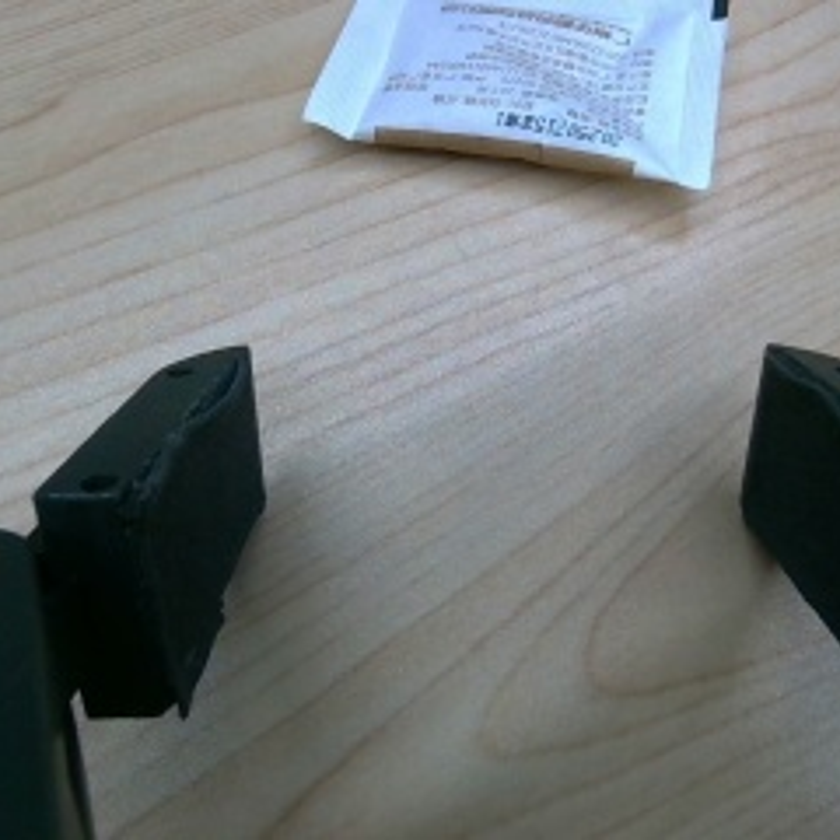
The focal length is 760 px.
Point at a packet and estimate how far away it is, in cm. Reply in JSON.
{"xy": [554, 82], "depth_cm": 13.1}
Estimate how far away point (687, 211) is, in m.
0.127
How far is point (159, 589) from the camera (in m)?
0.068
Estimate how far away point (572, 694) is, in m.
0.094
